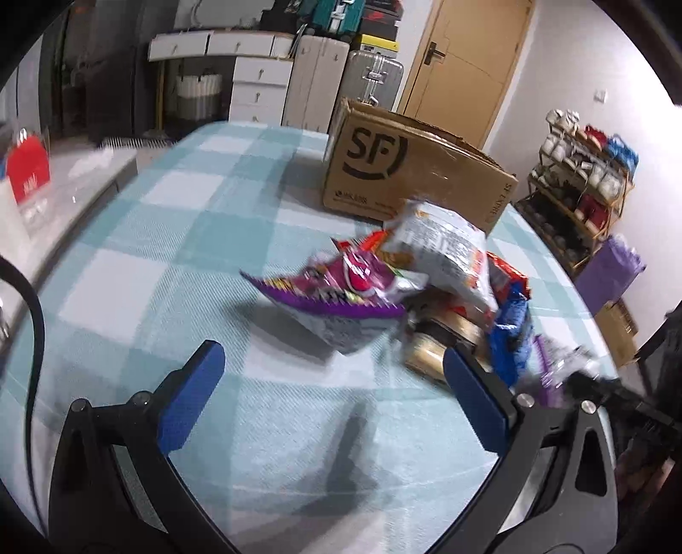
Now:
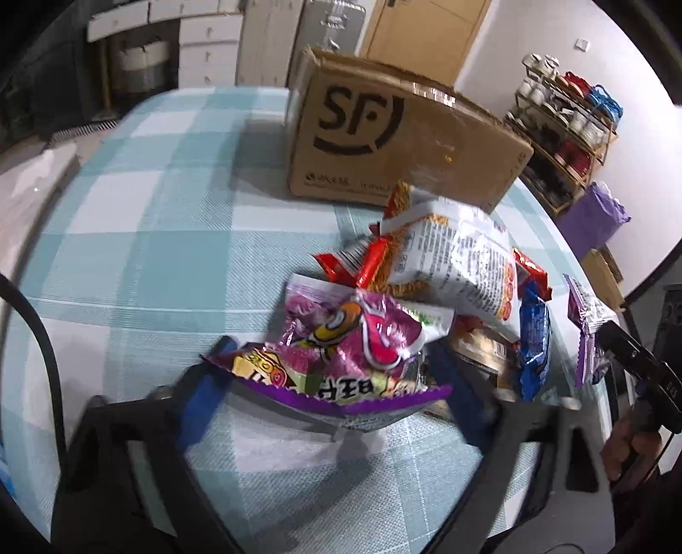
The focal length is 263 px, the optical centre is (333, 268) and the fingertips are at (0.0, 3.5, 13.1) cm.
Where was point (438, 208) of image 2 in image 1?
[422, 208]
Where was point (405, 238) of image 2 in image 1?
[397, 225]
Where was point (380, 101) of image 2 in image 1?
[391, 140]
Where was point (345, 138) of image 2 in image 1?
[365, 166]
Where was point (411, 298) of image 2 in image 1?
[399, 267]
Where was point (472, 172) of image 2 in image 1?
[463, 197]
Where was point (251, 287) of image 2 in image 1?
[286, 256]
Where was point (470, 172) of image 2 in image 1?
[461, 197]
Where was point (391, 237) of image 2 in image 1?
[389, 230]
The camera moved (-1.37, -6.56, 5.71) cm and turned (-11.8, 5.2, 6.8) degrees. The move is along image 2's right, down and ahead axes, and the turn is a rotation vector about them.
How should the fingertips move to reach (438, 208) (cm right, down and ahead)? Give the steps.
Same point in image 1: (422, 208)
Lens distortion: small
With the camera's turn undone = (422, 208) rotated by (11.8, -5.2, -6.8) degrees = (390, 140)
Shift in y = 140 − 208 = -68 px
Pixels from centre = 140 − 268 = -128 px
Depth = (focal length × move down − pixels from centre × move ahead) / shift = (263 × (-6.56) − (-128) × 5.71) / (-68) = (-1725.28 − (-730.88)) / (-68) = -994.4 / (-68) = 14.6 cm
Right of the camera ≈ 6.3 cm
Down from the camera ≈ -3.6 cm
Offset = (right, down, depth) − fingertips = (6.3, -3.6, 14.6) − (0.0, 3.5, 13.1) = (6.3, -7.1, 1.5) cm
Would closing now pinch that exact spot? no
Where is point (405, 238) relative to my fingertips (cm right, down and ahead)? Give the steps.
Same point in image 1: (397, 225)
Lens distortion: small
With the camera's turn undone = (397, 225) rotated by (11.8, -5.2, -6.8) degrees = (366, 162)
Shift in y = 162 − 238 = -76 px
Pixels from centre = 162 − 268 = -106 px
Depth = (focal length × move down − pixels from centre × move ahead) / shift = (263 × (-6.56) − (-106) × 5.71) / (-76) = (-1725.28 − (-605.26)) / (-76) = -1120.02 / (-76) = 14.7 cm
Right of the camera = (x − centre x) × depth / focal length = (405 − 333) × 14.7 / 263 = 4.0 cm
Down from the camera = (y − centre y) × depth / focal length = (238 − 268) × 14.7 / 263 = -1.7 cm
Offset = (right, down, depth) − fingertips = (4.0, -1.7, 14.7) − (0.0, 3.5, 13.1) = (4.0, -5.2, 1.6) cm
Would closing now pinch that exact spot? no
